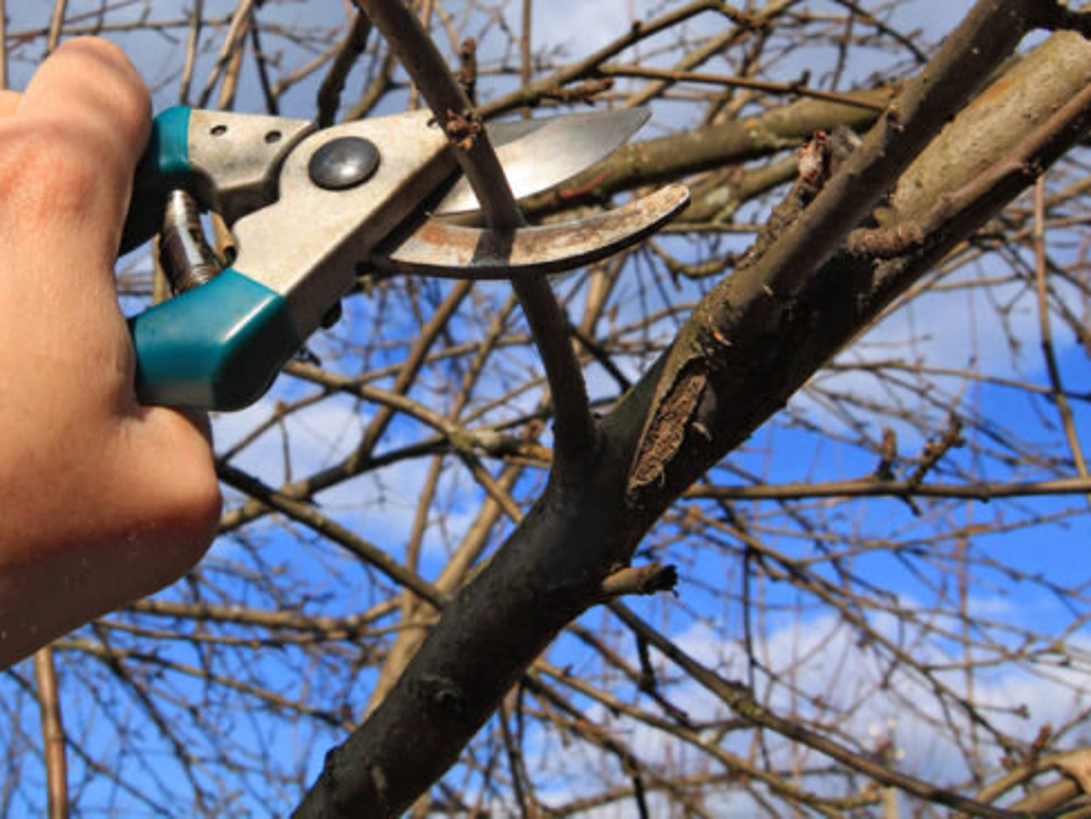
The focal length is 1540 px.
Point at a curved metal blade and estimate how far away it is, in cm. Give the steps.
Pixel: (530, 240)
Endpoints: (376, 262), (687, 202)
Apparent size = √((687 − 376)² + (262 − 202)²) = 317 px
True size ≈ 6.1 cm
Distance from the camera = focal length × true size / apparent size = 1540 × 6.1 / 317 = 29.6 cm
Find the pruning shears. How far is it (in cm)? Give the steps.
Pixel: (338, 231)
Endpoints: (124, 249), (682, 186)
Apparent size = √((682 − 124)² + (249 − 186)²) = 562 px
True size ≈ 11.7 cm
Distance from the camera = focal length × true size / apparent size = 1540 × 11.7 / 562 = 32.1 cm
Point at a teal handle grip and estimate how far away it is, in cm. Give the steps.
Pixel: (213, 345)
Endpoints: (137, 372), (291, 318)
Apparent size = √((291 − 137)² + (372 − 318)²) = 163 px
True size ≈ 3.0 cm
Distance from the camera = focal length × true size / apparent size = 1540 × 3.0 / 163 = 28.3 cm
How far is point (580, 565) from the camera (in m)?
0.291
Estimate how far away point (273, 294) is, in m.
0.301
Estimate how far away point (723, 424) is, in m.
0.285
